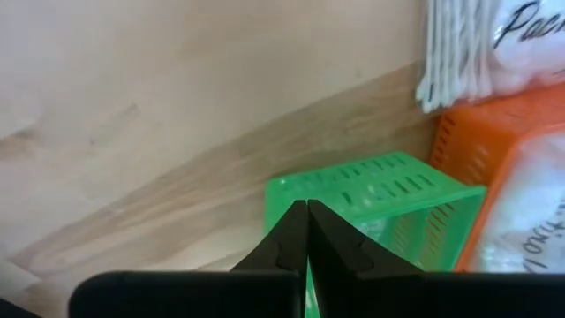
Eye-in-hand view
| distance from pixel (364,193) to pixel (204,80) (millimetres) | 96 |
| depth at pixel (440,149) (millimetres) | 175 |
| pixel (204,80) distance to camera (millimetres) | 132 |
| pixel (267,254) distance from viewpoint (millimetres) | 63 |
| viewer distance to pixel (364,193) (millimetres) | 148 |
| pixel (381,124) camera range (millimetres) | 168 |
